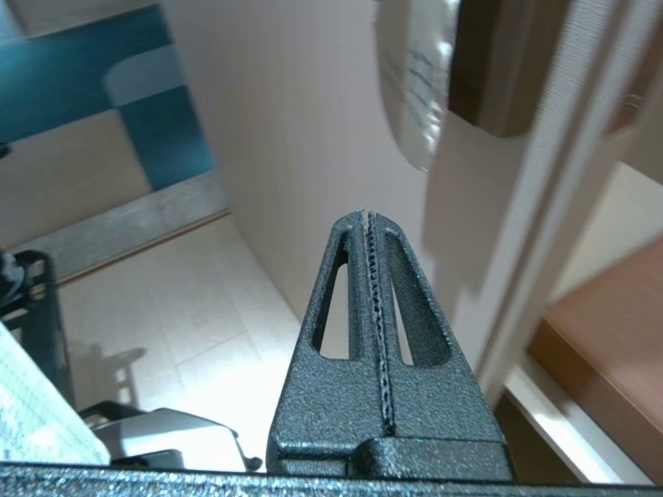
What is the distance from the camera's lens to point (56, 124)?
204.1 centimetres

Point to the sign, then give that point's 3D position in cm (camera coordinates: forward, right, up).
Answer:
[413,83], at (20.8, 3.8, 7.6)

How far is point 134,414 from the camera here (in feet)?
2.714

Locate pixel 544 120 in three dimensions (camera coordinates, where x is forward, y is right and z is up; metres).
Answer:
(0.237, 0.112, 0.067)

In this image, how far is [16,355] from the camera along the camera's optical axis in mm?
426

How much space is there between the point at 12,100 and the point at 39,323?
224.5 cm

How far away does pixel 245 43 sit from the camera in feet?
1.909

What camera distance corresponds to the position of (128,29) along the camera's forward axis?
2716mm

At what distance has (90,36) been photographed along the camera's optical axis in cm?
271.8

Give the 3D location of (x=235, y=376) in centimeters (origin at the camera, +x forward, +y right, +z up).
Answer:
(110.5, -23.8, -31.7)

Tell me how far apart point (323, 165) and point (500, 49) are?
0.338 meters

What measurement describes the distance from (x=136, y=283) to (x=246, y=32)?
0.989m

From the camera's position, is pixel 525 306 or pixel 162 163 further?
pixel 162 163

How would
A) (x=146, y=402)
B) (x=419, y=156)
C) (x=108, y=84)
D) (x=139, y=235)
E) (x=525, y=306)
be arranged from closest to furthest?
(x=419, y=156) < (x=525, y=306) < (x=146, y=402) < (x=139, y=235) < (x=108, y=84)

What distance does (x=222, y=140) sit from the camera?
3.253ft

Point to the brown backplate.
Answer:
(492, 62)

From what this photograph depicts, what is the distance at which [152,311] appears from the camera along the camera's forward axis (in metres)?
1.265

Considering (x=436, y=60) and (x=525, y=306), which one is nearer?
(x=436, y=60)

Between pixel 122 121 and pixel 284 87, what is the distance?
174.9 cm
